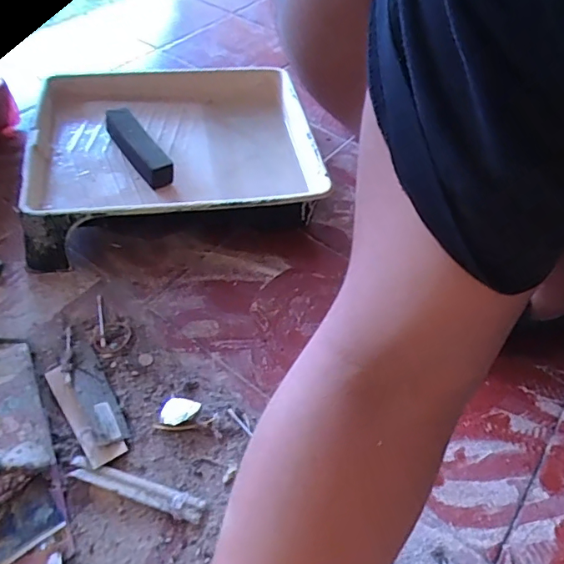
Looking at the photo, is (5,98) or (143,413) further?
(5,98)

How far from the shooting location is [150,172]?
0.588 meters

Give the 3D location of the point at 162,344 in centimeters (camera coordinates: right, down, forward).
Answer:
(-12.2, 6.3, 51.3)

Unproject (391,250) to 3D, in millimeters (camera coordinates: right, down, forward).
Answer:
(43, -12, 199)

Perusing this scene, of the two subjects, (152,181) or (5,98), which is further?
(5,98)

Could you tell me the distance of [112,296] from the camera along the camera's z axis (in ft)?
1.779

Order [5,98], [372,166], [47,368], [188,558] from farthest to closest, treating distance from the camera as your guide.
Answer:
1. [5,98]
2. [47,368]
3. [188,558]
4. [372,166]

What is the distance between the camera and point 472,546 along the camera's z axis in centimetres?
41.4

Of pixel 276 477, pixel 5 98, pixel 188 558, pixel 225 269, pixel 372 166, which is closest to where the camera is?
pixel 372 166

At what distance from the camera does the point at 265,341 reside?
0.525m

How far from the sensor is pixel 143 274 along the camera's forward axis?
567 millimetres

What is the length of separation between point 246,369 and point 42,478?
0.198m

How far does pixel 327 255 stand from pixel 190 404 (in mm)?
241

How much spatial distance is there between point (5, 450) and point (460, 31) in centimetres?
42.4

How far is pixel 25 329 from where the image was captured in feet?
1.671

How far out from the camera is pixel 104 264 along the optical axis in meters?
0.576

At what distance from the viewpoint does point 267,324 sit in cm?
53.7

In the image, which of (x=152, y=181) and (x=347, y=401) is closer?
(x=347, y=401)

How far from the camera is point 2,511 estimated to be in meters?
0.394

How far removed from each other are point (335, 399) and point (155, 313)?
34.8 centimetres

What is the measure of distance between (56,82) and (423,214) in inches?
25.71

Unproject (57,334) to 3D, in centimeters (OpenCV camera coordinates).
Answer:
(-22.9, 5.3, 51.3)

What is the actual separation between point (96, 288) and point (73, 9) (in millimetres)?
742
